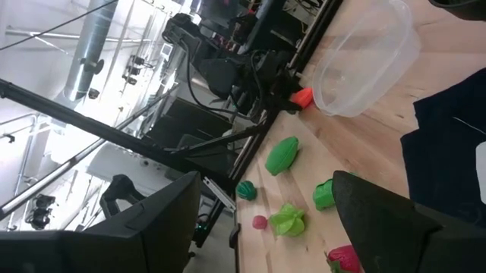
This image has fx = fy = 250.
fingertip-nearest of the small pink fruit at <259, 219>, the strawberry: The strawberry
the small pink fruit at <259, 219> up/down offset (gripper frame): Down 27.3 cm
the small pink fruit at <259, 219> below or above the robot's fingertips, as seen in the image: Below
